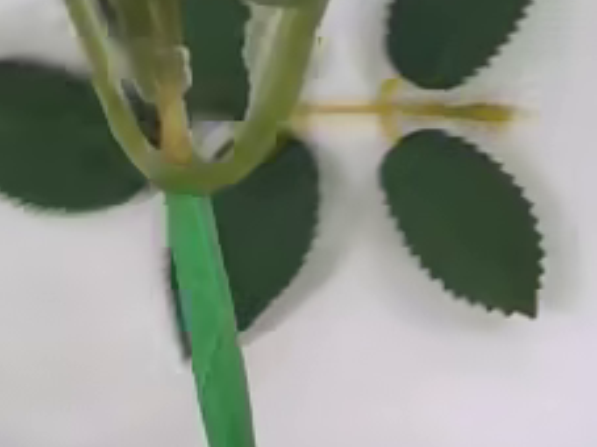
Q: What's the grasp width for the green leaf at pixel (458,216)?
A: ~2.7cm
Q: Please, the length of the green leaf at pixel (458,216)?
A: ~4.5cm
